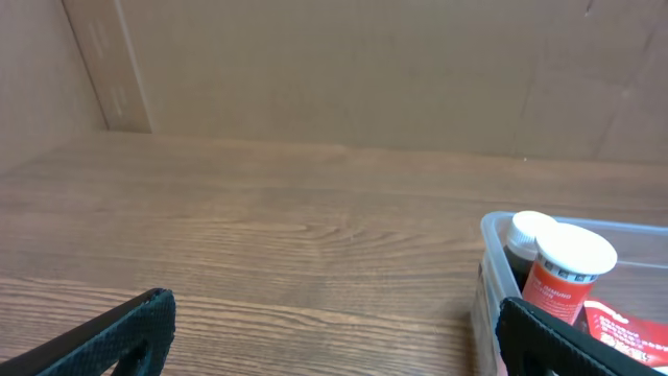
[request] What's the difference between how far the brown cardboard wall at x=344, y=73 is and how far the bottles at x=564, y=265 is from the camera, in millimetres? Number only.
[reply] 396
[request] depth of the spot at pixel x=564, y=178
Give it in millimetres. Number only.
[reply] 529
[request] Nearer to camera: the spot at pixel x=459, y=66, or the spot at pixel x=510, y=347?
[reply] spot at pixel x=510, y=347
